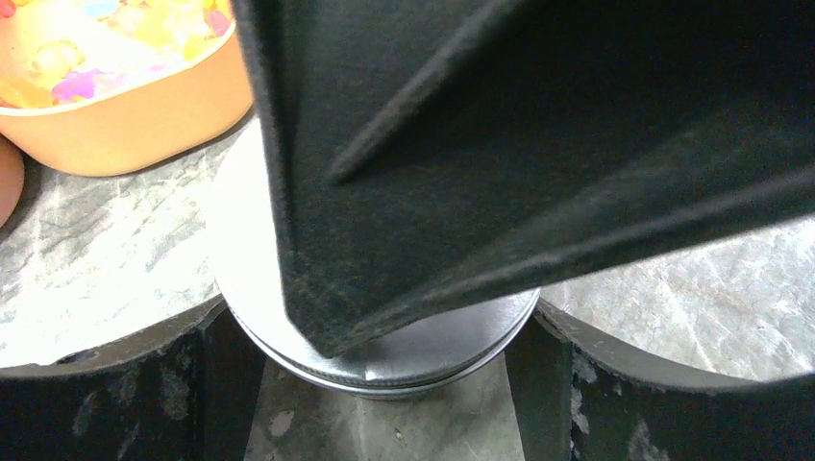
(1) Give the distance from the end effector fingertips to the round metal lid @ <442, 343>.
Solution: 2.7 inches.
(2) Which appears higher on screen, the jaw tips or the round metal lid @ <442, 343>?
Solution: The jaw tips.
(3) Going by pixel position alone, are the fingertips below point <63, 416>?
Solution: No.
